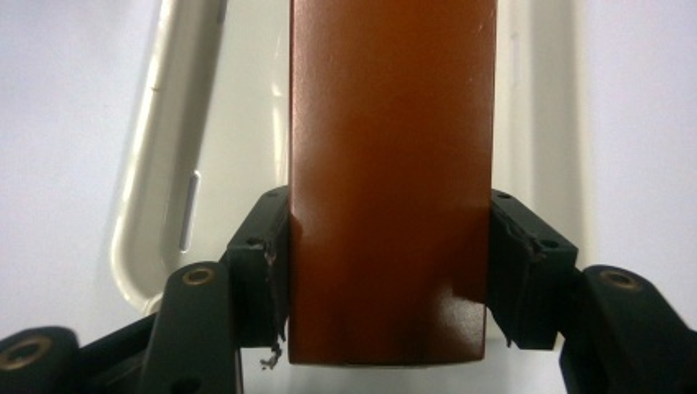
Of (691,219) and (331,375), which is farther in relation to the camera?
(691,219)

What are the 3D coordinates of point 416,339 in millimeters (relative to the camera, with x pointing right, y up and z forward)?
(15, -32, 79)

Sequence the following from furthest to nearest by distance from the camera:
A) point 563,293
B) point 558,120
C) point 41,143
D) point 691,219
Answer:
point 691,219, point 558,120, point 41,143, point 563,293

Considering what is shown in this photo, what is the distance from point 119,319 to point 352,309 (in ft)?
0.44

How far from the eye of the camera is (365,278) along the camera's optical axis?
78mm

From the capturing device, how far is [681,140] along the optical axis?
250 mm

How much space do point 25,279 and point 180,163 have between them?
0.08m

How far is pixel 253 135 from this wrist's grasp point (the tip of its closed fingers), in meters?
0.10

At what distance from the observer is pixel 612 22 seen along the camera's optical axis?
251 mm

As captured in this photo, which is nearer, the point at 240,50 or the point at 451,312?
the point at 451,312

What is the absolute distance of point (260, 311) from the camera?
0.225 feet

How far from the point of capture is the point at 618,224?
22.8cm

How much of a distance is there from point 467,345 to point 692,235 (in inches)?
10.33

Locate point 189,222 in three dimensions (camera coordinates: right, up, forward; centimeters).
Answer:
(-7.5, -1.2, 16.9)

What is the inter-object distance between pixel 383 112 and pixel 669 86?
29.2cm

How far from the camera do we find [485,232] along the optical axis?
0.257 feet

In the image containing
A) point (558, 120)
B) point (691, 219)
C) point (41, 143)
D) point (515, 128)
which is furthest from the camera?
point (691, 219)

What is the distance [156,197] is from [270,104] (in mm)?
72

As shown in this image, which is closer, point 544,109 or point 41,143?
point 41,143

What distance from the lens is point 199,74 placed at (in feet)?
0.58

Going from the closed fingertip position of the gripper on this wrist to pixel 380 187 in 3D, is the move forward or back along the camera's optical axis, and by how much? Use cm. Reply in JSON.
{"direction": "back", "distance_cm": 3.5}

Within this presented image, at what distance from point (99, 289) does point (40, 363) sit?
0.13m

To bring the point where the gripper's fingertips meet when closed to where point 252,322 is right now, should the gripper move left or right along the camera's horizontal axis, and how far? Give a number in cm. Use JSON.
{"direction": "left", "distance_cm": 2.7}

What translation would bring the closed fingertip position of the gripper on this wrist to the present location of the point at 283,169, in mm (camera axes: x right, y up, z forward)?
(-41, 20, 68)

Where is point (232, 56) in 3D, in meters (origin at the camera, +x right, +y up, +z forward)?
(-0.060, 0.073, 0.184)

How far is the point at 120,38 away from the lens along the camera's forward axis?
174mm

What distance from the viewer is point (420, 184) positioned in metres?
0.08
